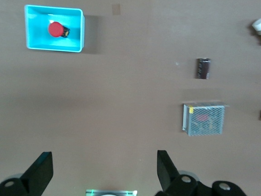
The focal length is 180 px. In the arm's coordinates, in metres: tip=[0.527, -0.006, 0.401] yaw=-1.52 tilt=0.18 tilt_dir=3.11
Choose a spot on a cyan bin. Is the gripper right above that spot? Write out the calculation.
Cyan bin: at (54, 47)
Spot straight below the gripper: (115, 73)
Gap right in the picture ≈ -0.174 m
Gap up in the picture ≈ 0.087 m
Picture right, in the arm's axes = (cos(yaw), sin(yaw)) = (cos(-1.52), sin(-1.52)) = (0.051, -0.999)
Picture up, in the arm's axes = (-sin(yaw), cos(yaw)) = (0.999, 0.051)
Move = gap right · picture right + gap up · picture up = -0.174 · (0.051, -0.999) + 0.087 · (0.999, 0.051) = (0.078, 0.178) m
Goal = tip + move = (0.527, -0.006) + (0.078, 0.178) = (0.605, 0.172) m
Length of the move = √(0.078² + 0.178²) = 0.194 m
Lined up (within 0.02 m)? 0.194 ≥ 0.02, so no
